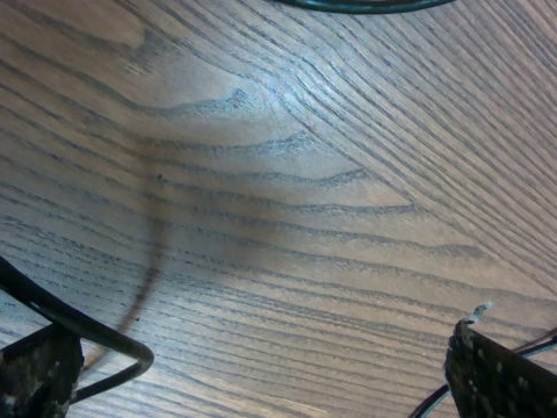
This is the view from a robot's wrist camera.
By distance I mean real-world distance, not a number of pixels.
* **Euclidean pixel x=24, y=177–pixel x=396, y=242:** 0.157 m.
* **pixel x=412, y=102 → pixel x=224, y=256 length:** 0.102 m.
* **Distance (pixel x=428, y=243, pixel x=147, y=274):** 0.132 m.
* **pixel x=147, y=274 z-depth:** 0.154 m.
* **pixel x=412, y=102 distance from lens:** 0.159 m.
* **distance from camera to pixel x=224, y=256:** 0.161 m.
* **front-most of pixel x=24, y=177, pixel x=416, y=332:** Pixel x=24, y=177.
